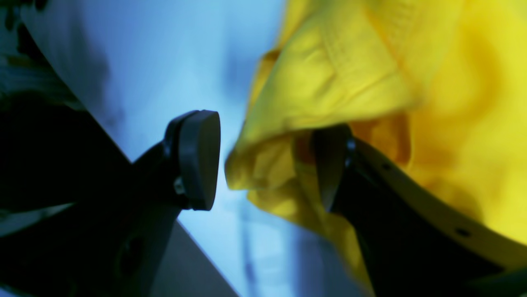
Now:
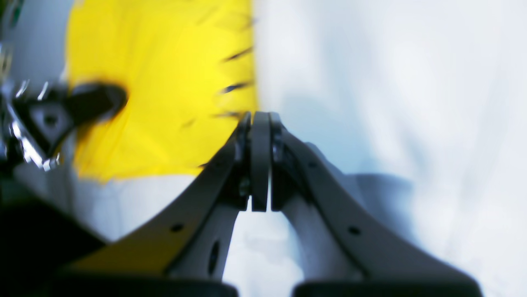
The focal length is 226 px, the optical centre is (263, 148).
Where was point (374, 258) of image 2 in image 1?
on the gripper
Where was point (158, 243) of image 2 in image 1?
on the gripper
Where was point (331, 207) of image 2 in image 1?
on the gripper
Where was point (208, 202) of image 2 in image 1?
on the gripper
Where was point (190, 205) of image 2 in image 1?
on the gripper
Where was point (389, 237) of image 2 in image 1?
on the gripper
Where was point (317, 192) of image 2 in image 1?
on the gripper
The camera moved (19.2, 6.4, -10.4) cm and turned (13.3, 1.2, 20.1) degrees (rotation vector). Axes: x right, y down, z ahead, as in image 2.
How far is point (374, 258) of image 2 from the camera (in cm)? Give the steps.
Match in image 1: it moves with the camera, so can't triangulate
Depth ≈ 5.0 cm
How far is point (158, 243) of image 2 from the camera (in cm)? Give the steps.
Match in image 1: it moves with the camera, so can't triangulate
Depth ≈ 5.2 cm
